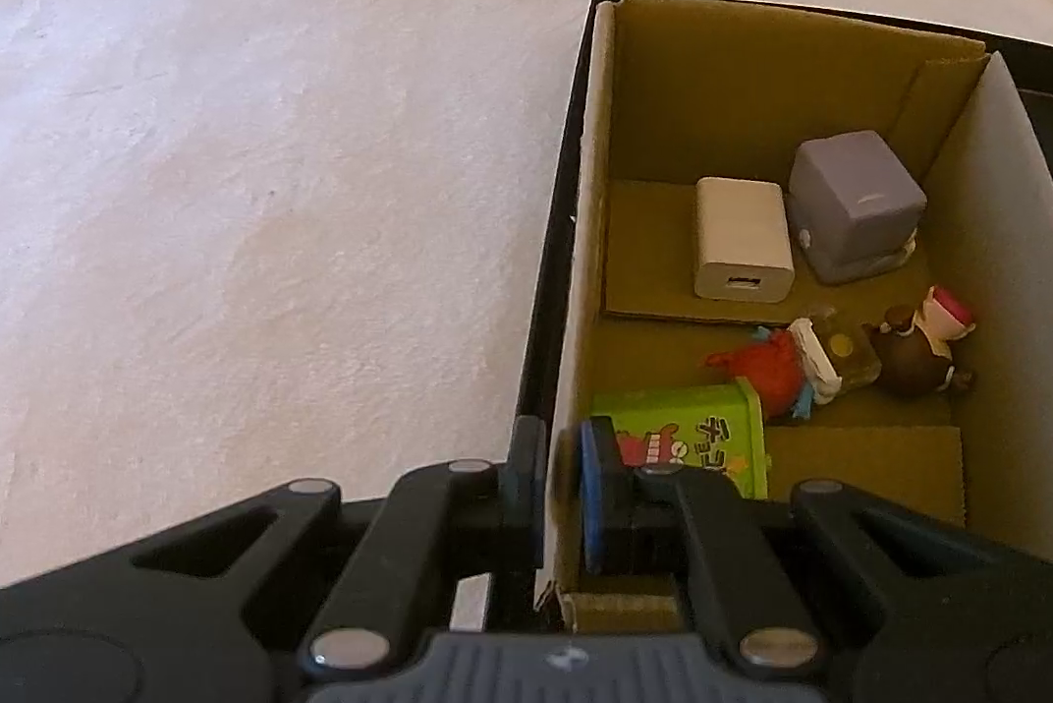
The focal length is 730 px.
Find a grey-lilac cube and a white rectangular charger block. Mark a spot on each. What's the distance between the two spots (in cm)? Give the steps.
Grey-lilac cube: at (855, 203), depth ≈ 26.0 cm
White rectangular charger block: at (742, 237), depth ≈ 27.8 cm
Gap across the image ≈ 4.2 cm
Depth gap = 27.8 − 26.0 = 1.8 cm
Distance = √(gap across the image² + depth gap²) = √(4.2² + 1.8²) = 4.6 cm
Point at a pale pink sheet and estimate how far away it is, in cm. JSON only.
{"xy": [184, 153], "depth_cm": 36.1}
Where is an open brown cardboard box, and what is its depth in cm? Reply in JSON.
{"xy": [781, 65], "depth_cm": 26.4}
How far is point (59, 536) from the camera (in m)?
0.248
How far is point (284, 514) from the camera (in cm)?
8.4
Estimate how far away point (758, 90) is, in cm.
27.6
